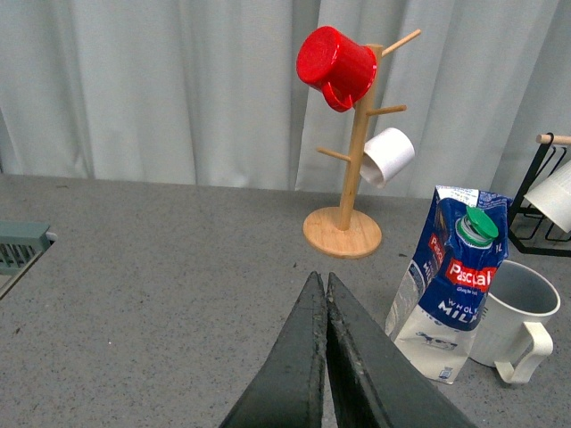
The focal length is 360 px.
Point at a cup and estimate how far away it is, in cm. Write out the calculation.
Pixel: (522, 300)
Opposite edges: (502, 379), (535, 271)
Size in the image = √((535 - 502)² + (379 - 271)²) = 113 px
Actual size ≈ 12.2 cm
Distance from the camera = focal length × actual size / size in the image = 360 × 12.2 / 113 = 38.9 cm
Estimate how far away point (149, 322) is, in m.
0.43
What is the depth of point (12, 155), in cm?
69.4
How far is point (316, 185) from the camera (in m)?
0.71
